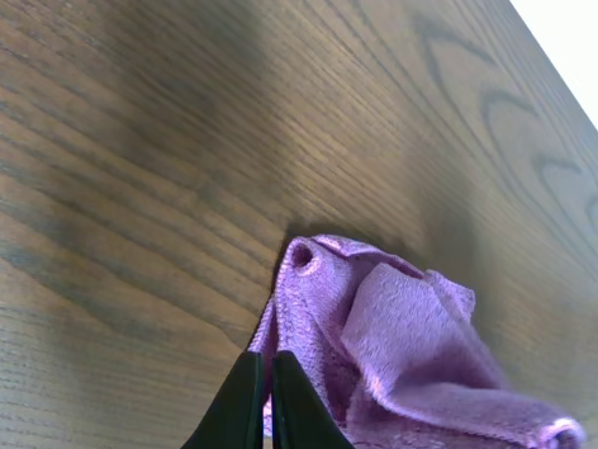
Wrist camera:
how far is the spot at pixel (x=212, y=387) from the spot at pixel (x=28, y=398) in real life 3.2 inches
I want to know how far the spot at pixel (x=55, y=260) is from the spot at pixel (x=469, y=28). 13.3 inches
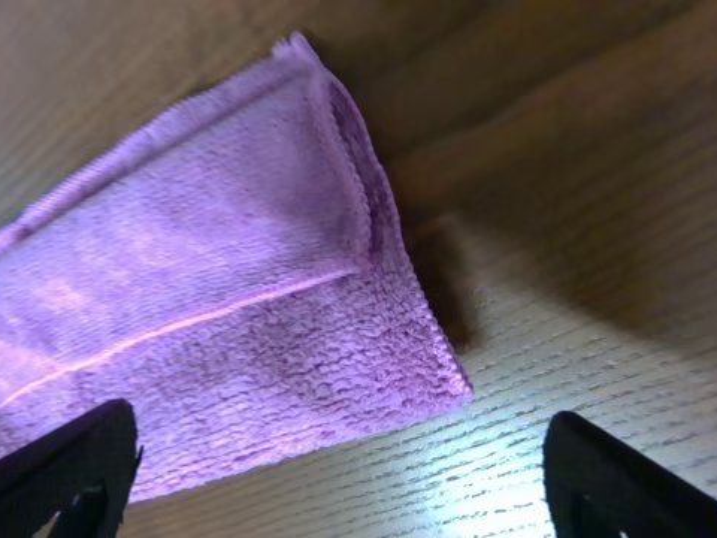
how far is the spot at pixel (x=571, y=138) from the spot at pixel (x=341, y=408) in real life 3.9 inches
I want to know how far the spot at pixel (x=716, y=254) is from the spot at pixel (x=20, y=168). 10.0 inches
